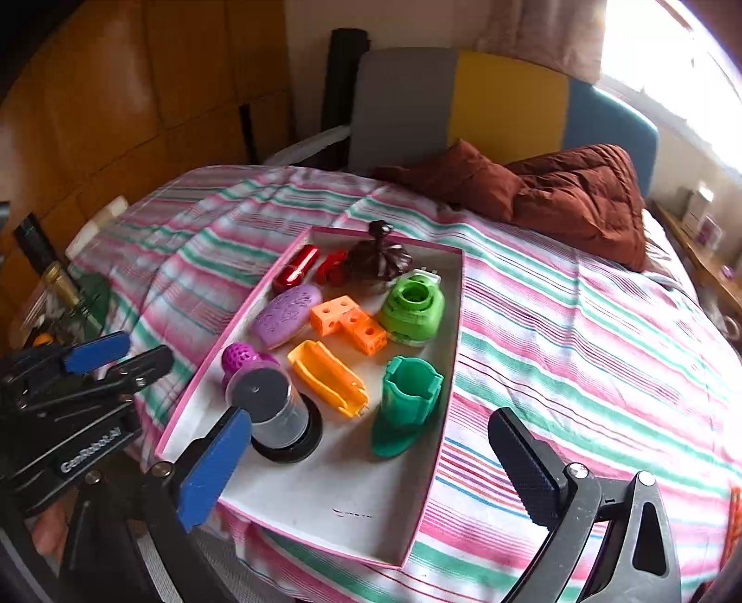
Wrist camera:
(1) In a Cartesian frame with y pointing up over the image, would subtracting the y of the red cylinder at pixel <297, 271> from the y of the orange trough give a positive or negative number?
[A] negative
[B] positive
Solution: [A]
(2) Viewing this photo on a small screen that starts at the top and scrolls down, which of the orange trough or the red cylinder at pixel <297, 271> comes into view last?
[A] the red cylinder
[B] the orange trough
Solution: [B]
